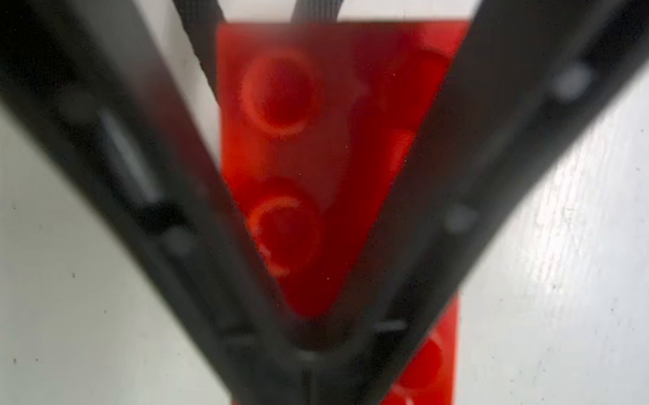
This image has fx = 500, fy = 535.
What distance separates pixel [23, 348] from the camera?
A) 11.9cm
B) 21.5cm
Answer: B
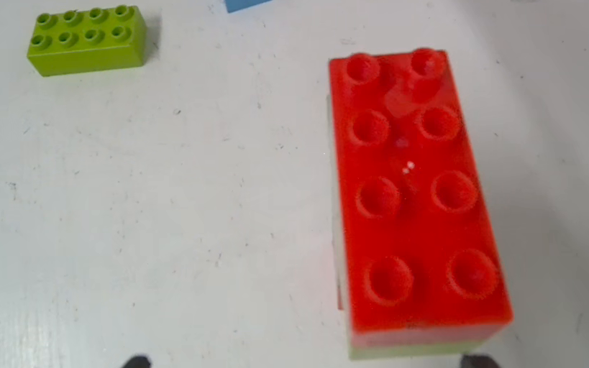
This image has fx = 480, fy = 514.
What distance separates pixel [208, 276] from the camera?
A) 212.7cm
B) 50.4cm
C) 24.5cm
D) 103.5cm
Answer: C
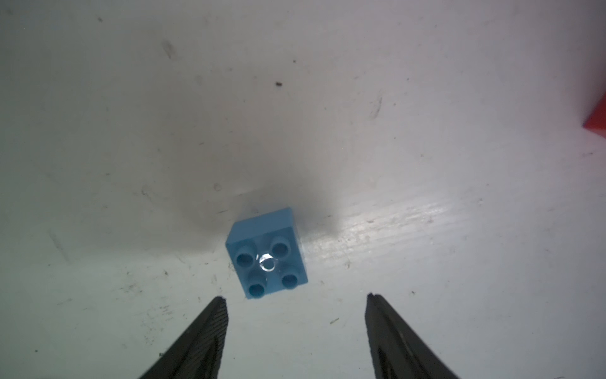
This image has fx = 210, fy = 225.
What distance separates pixel [280, 283] from the camera?
A) 10.0cm
B) 15.2cm
Answer: A
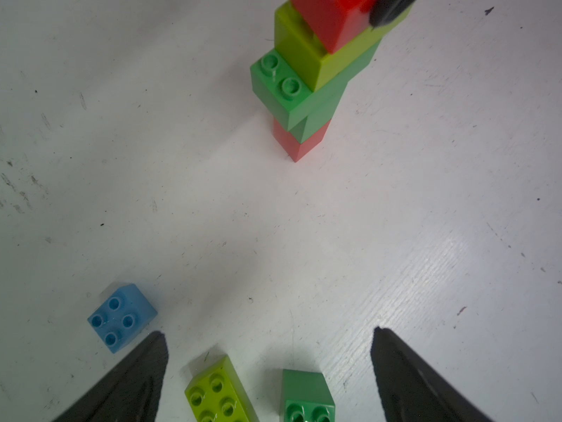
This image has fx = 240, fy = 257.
What distance separates pixel [143, 69] from the camera?
A) 10.6cm
B) 22.0cm
C) 5.1cm
Answer: B
